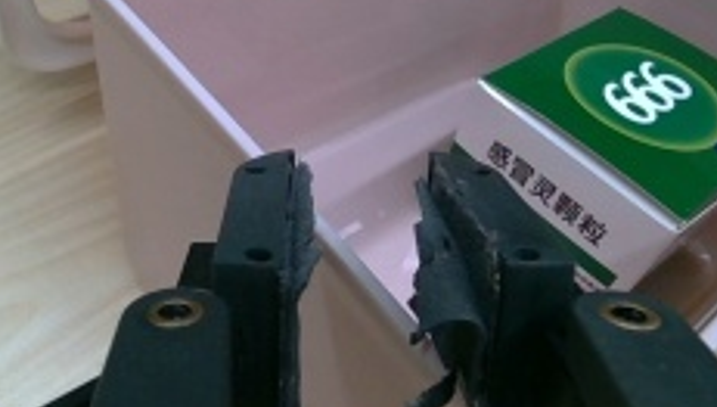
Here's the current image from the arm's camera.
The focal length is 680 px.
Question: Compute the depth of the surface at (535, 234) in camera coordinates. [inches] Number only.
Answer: 3.3

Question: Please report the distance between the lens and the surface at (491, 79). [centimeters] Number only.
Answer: 22.7

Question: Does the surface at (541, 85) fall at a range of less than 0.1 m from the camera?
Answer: No.

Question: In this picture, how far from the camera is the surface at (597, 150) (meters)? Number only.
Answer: 0.210

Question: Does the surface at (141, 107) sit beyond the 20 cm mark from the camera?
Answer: No.

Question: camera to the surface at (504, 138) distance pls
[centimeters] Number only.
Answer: 22.8

